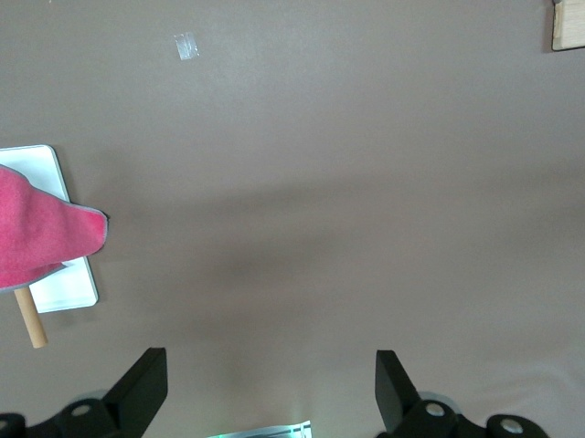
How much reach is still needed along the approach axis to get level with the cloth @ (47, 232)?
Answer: 10.4 inches.
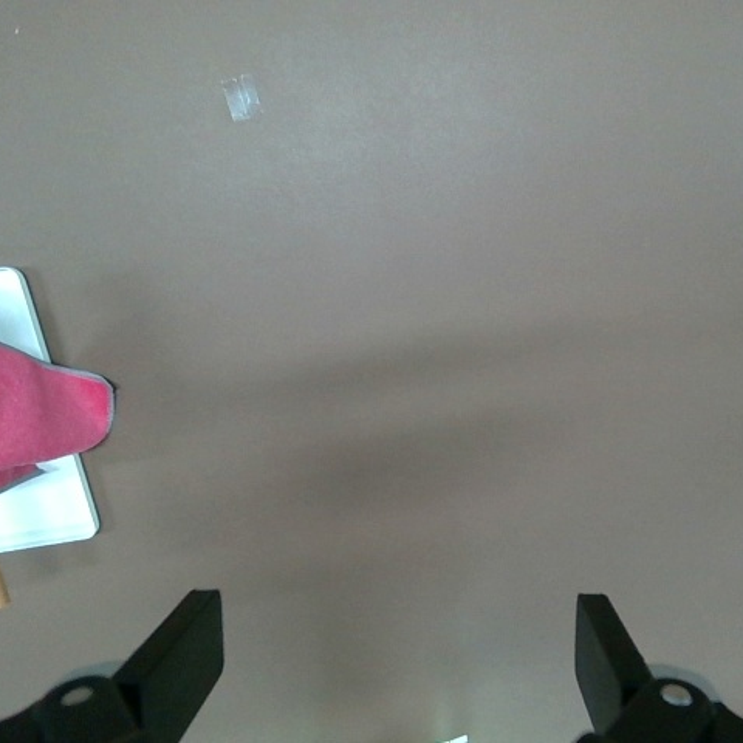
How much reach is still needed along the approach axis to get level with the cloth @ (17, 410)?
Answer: 10.6 inches.
